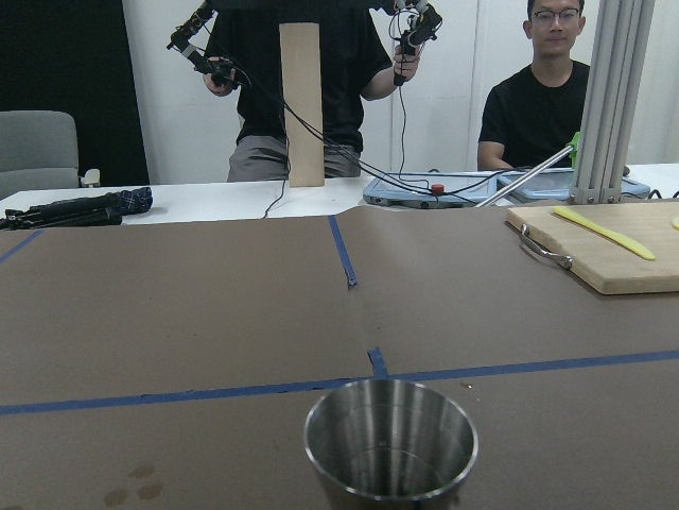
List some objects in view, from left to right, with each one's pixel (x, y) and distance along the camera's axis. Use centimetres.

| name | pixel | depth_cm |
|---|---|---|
| gray office chair | [38, 149] | 214.4 |
| yellow plastic knife | [567, 213] | 62.7 |
| wooden cutting board | [601, 261] | 49.5 |

